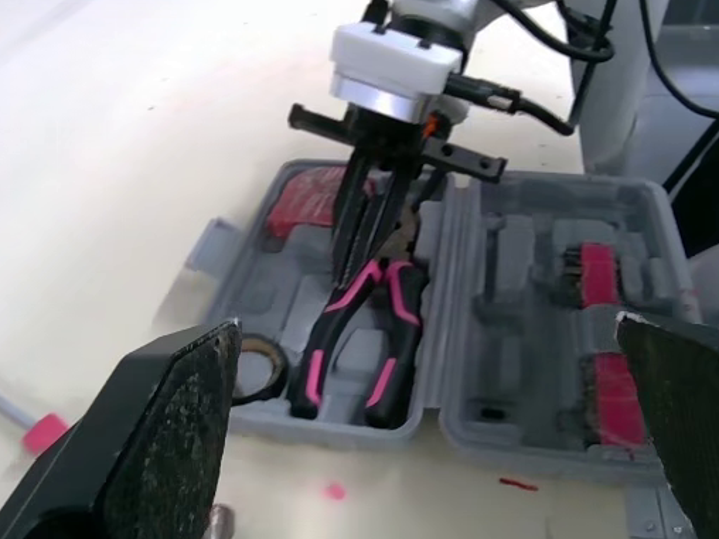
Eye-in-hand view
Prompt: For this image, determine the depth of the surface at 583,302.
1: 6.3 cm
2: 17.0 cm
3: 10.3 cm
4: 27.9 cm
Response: 4: 27.9 cm

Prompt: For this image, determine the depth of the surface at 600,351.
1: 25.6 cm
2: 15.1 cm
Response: 1: 25.6 cm

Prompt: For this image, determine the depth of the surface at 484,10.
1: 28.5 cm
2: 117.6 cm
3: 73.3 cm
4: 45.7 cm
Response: 1: 28.5 cm

